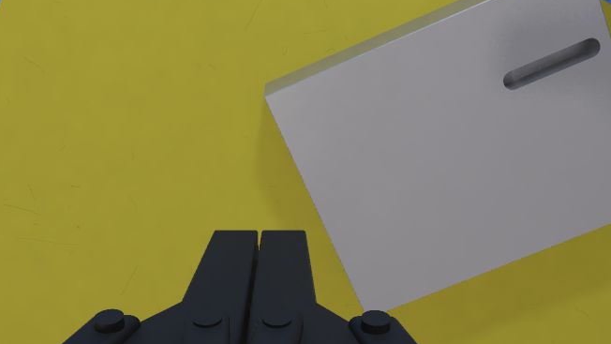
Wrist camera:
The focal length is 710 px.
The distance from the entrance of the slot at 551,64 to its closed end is 0.013m.
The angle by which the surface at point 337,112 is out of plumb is 90 degrees.
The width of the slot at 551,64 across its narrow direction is 0.010m.
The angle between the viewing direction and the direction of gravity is 20 degrees.
